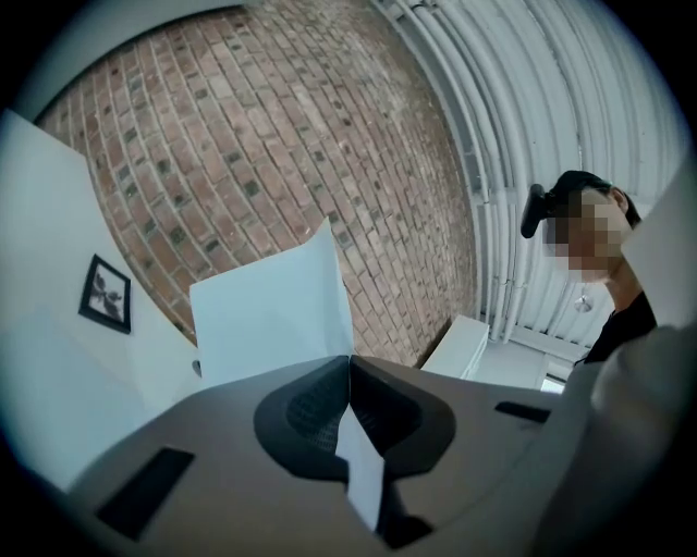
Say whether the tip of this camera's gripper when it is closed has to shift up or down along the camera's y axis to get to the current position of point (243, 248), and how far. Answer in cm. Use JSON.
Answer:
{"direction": "up", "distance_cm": 13.4}

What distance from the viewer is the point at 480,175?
0.951 metres

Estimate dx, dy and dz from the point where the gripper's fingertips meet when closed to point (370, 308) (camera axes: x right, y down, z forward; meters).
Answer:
(0.095, 0.089, 0.624)

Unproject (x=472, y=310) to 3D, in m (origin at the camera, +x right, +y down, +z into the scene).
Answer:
(1.547, 0.420, 1.758)

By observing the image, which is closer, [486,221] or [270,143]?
[270,143]

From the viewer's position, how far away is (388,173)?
644 mm

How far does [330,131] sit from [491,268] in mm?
1833

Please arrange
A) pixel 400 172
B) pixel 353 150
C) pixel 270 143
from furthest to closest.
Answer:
1. pixel 400 172
2. pixel 353 150
3. pixel 270 143

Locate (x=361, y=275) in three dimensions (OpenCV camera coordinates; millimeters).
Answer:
(53, -5, 666)

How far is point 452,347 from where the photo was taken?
1061 millimetres

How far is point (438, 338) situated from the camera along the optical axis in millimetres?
1271

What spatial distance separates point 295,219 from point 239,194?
0.181m

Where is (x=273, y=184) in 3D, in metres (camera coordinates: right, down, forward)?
(-0.218, -0.274, 0.427)

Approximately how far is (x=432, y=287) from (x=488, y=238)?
872mm

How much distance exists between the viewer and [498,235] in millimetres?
1166

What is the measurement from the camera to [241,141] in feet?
1.134

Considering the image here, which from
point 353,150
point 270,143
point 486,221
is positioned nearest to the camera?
point 270,143

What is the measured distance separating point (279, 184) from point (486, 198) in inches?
59.26

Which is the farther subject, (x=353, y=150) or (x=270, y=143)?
(x=353, y=150)

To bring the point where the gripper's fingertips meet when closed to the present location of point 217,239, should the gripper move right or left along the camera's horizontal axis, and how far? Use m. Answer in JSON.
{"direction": "left", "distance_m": 0.364}

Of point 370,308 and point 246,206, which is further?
point 370,308

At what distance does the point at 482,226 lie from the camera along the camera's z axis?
1265mm

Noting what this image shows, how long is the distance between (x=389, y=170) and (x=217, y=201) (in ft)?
2.184

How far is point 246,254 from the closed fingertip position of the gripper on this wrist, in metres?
0.450

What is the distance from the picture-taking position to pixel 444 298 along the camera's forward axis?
1.170m

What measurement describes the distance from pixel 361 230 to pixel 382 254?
156mm

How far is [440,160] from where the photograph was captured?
86.0 cm
